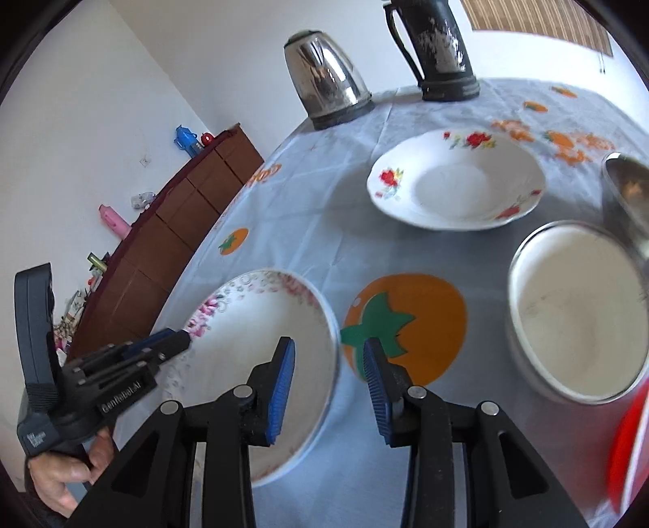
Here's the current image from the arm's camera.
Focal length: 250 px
- Which one is closer up, the point at column 418, row 208 or the point at column 325, row 186? Reply in plain English.
- The point at column 418, row 208 is nearer the lens.
- quick q: the point at column 302, row 102 under 10 inches from the cam?
- No.
- Depth of the point at column 263, row 198 from the viewer? Reply in plain English.
- Roughly 15.5 inches from the viewpoint.
- Depth order question: does the point at column 174, row 407 come after the point at column 170, row 169 going away from the camera?
- No.
- Now find how far the point at column 263, row 198 is from the point at column 325, row 186. Reply in plain English.
- I get 5.0 inches.
